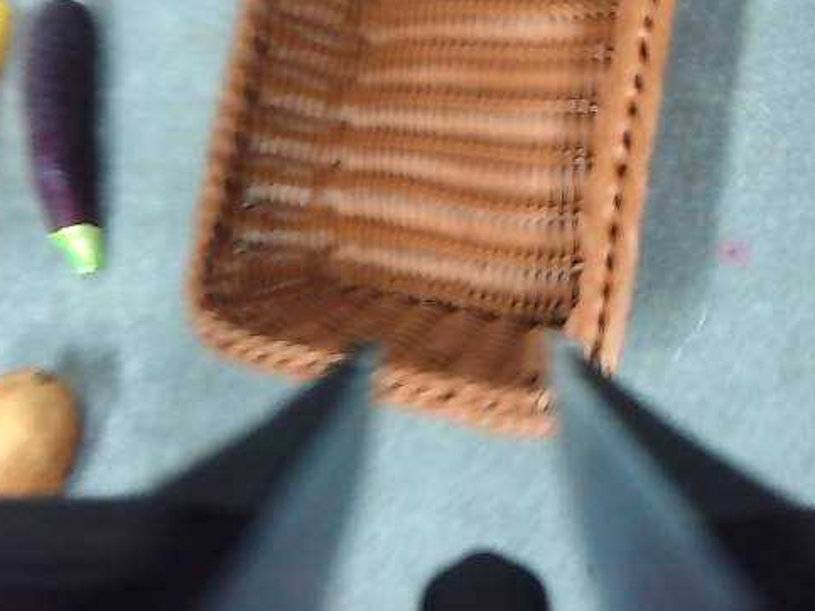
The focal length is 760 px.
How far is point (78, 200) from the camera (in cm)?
42.7
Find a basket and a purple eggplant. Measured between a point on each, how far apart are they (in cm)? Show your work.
Basket: pixel (434, 137), depth ~ 33.9 cm
Purple eggplant: pixel (63, 43), depth ~ 44.4 cm
Offset across the image ~ 23.0 cm
Depth offset = 44.4 - 33.9 = 10.5 cm
Straight-line distance = sqrt(offset across the image**2 + depth offset**2) = sqrt(23.0**2 + 10.5**2) = 25.3 cm
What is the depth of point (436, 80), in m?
0.346
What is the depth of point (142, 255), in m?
0.426
